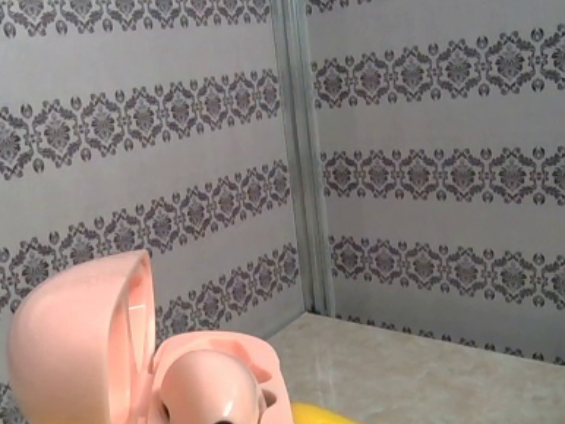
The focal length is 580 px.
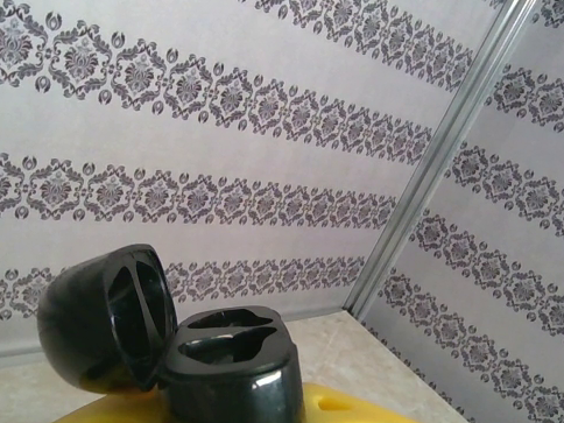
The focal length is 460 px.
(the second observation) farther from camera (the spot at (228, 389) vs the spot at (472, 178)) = The spot at (472, 178)
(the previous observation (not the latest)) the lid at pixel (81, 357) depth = 6.2 cm
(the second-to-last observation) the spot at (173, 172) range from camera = 71.9 cm
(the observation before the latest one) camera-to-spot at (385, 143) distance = 83.0 cm
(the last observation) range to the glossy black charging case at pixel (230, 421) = 5.9 cm
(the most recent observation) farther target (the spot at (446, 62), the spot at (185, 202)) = The spot at (446, 62)
